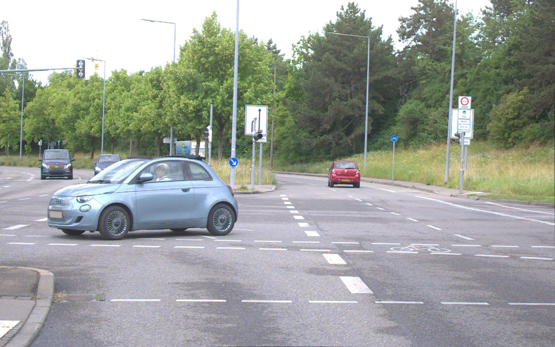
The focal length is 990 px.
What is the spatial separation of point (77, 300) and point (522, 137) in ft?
211

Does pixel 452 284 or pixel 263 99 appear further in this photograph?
pixel 263 99

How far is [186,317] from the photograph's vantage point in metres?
9.31

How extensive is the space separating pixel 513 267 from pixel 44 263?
6.45 metres

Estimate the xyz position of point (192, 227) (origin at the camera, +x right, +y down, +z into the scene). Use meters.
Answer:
(-1.56, 1.07, 18.49)

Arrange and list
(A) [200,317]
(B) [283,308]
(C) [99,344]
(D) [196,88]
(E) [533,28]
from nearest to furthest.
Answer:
1. (C) [99,344]
2. (A) [200,317]
3. (B) [283,308]
4. (D) [196,88]
5. (E) [533,28]

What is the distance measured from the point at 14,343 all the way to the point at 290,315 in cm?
279

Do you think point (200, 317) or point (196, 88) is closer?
point (200, 317)

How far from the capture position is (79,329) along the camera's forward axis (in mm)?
8606

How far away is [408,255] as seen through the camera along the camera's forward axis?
51.4 ft

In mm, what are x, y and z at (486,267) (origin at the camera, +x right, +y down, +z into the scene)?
(2975, 1366, 14013)

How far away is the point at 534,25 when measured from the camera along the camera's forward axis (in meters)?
71.8

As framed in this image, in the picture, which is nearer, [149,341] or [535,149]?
[149,341]

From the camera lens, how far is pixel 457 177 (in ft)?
185

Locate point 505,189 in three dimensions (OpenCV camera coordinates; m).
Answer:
(10.26, 0.88, 44.24)

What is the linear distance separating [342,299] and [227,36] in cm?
5297

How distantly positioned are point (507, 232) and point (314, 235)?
4578 millimetres

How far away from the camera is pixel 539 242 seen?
18842 millimetres

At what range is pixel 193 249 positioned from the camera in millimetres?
16176

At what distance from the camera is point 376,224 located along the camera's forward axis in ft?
78.3

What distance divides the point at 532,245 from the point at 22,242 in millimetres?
9007

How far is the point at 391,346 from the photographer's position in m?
7.95

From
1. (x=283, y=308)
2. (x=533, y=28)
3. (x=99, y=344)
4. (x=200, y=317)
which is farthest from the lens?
(x=533, y=28)
